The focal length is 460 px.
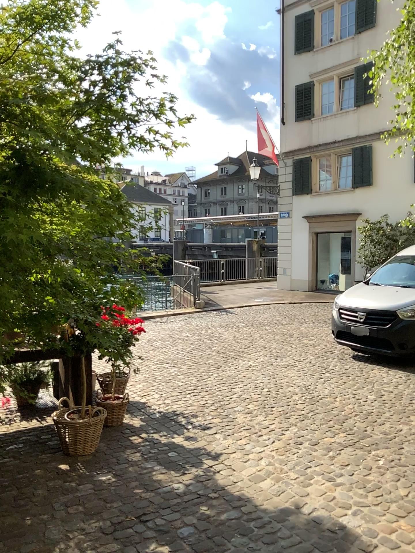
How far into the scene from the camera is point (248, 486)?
121 inches

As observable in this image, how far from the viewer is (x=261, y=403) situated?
4.83 meters

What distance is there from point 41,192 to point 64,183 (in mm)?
128

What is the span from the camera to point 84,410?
3.92m

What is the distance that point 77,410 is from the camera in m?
3.98

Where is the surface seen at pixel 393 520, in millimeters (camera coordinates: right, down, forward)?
(1054, 1401, 2615)

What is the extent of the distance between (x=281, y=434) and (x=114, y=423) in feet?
5.03

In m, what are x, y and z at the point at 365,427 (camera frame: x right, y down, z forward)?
(1.38, 1.35, 4.04)

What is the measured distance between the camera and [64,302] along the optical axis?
8.44ft

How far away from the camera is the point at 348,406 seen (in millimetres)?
4582

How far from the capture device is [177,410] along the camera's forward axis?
4.76 m

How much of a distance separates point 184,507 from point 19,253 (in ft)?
5.90

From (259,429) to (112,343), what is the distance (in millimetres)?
1929

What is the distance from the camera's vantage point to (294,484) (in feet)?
10.1

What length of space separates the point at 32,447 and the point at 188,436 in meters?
1.29

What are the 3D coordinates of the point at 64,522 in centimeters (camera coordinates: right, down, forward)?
(-83, 143, 264)

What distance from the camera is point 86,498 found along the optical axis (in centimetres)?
291
